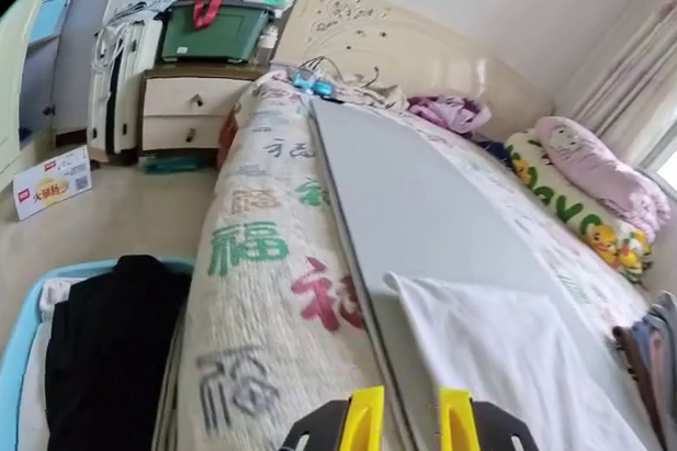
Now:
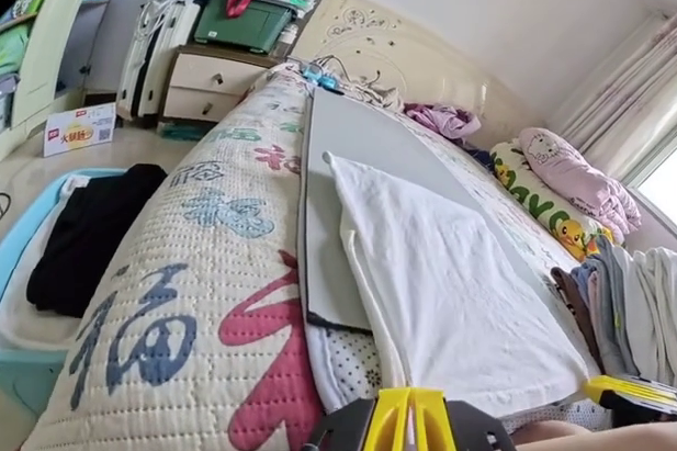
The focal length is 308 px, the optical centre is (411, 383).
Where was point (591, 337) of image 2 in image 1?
[653, 407]
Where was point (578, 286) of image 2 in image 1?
[639, 347]
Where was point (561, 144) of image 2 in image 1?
[583, 135]
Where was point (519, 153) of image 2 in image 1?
[537, 145]
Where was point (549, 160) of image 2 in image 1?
[573, 155]
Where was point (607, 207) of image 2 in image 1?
[639, 209]
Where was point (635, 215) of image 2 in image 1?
[664, 210]
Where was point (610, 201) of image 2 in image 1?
[643, 202]
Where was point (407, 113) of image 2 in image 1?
[412, 110]
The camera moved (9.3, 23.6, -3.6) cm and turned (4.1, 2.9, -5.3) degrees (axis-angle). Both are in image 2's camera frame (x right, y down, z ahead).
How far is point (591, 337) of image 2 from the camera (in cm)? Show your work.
Same point in image 1: (653, 407)
Lens distortion: too large to triangulate
Depth ~ 58.7 cm
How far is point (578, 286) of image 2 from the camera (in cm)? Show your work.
Same point in image 1: (639, 347)
Lens distortion: too large to triangulate
Depth ~ 66.2 cm
